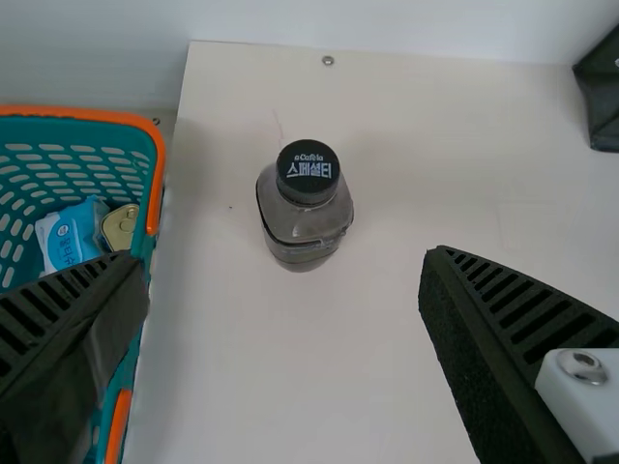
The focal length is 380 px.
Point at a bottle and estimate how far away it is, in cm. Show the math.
Position in the image: (305, 217)
Endpoints: (259, 212), (348, 190)
Apparent size = √((348 − 259)² + (212 − 190)²) = 92 px
True size ≈ 6.4 cm
Depth = focal length × true size / apparent size = 380 × 6.4 / 92 = 26.4 cm
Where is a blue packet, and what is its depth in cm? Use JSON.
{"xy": [73, 237], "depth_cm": 45.2}
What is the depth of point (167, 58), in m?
0.48
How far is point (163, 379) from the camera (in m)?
0.33
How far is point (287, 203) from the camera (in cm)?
23.9
